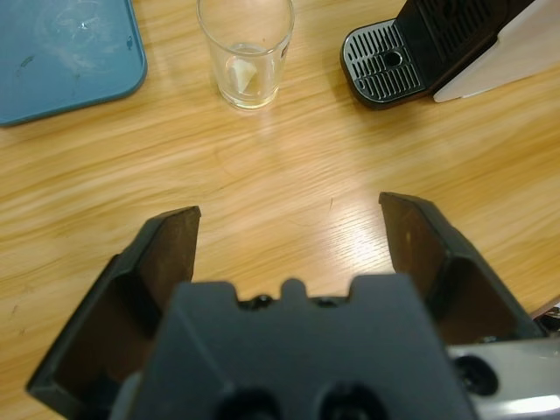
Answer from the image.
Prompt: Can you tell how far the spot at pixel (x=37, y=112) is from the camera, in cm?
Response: 23.6 cm

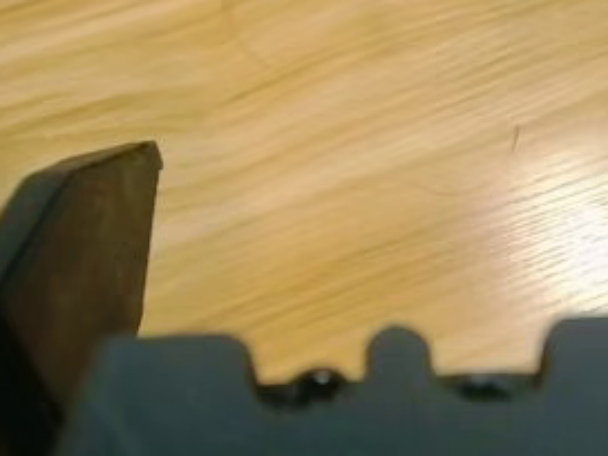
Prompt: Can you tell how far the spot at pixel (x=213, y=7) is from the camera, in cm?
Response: 27.0 cm

